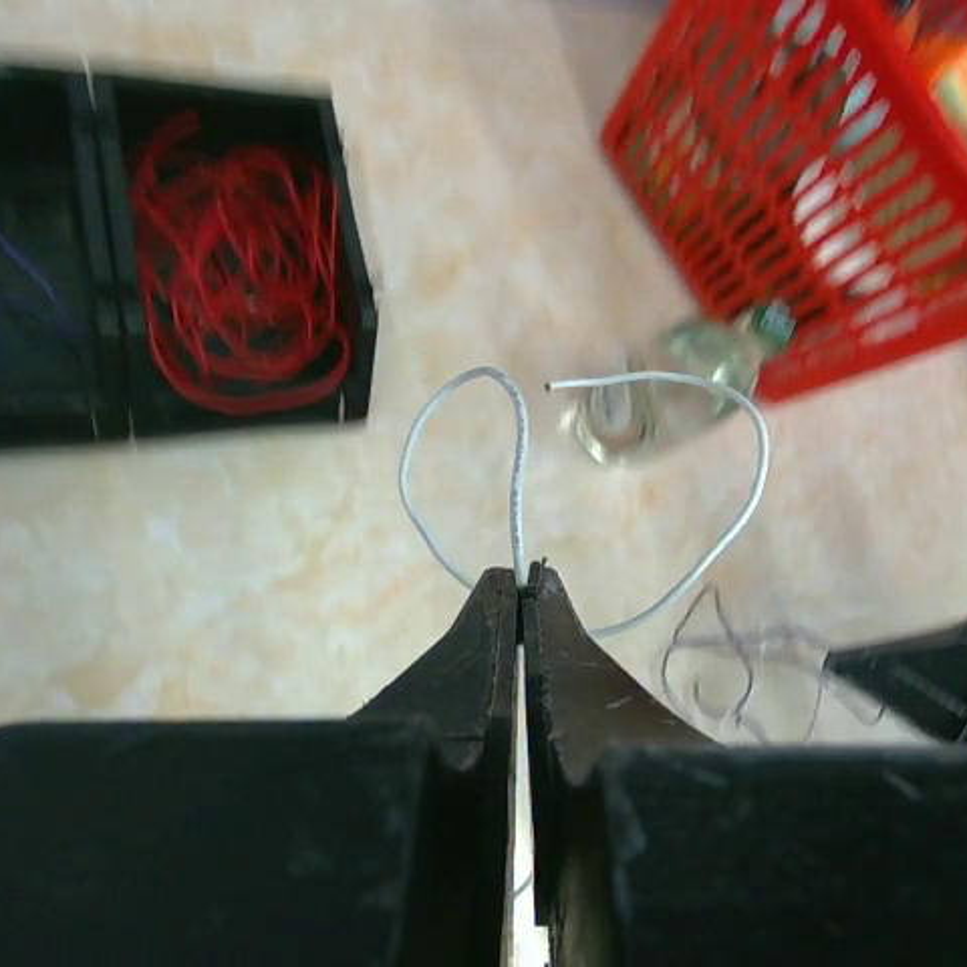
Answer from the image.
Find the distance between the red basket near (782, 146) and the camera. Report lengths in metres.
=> Estimated at 0.480 metres.
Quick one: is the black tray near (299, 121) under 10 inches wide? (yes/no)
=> yes
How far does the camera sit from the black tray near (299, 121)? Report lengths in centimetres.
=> The camera is 43.6 centimetres from the black tray near (299, 121).
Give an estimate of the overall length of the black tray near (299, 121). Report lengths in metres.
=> Best guess, 0.176 metres.
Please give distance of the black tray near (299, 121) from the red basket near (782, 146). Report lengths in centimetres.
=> Just about 28.8 centimetres.
